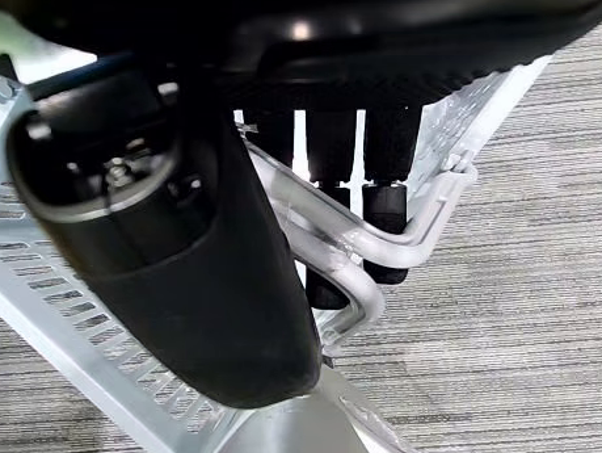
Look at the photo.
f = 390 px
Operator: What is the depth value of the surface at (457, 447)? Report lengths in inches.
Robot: 21.2 inches.
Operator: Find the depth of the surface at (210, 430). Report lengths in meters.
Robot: 0.262 meters.
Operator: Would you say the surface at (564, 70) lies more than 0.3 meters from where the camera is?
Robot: Yep.
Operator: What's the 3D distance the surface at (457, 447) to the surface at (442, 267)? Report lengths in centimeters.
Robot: 24.8 centimeters.
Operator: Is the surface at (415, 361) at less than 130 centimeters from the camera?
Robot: Yep.
